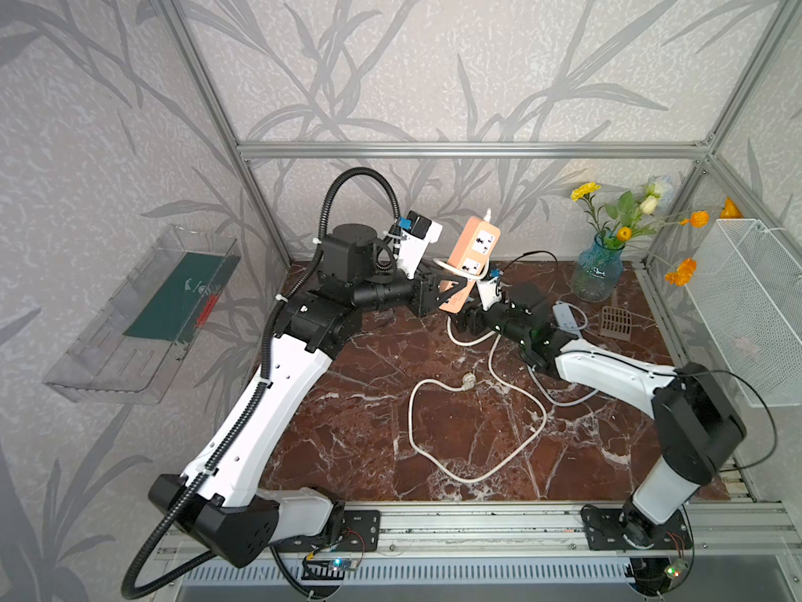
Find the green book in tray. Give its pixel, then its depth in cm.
(178, 310), 68.1 cm
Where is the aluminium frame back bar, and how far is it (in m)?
(404, 150), 1.375 m
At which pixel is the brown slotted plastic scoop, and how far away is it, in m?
(616, 321), 1.051 m
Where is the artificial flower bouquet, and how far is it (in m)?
(617, 225), 1.025 m
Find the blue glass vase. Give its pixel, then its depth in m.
(596, 274), 1.048 m
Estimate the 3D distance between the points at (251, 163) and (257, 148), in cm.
7.3
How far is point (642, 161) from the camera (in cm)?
101.3
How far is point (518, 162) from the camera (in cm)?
101.6
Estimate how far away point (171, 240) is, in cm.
77.7
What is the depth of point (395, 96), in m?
0.882
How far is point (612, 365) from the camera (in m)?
0.560
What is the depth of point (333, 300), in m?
0.502
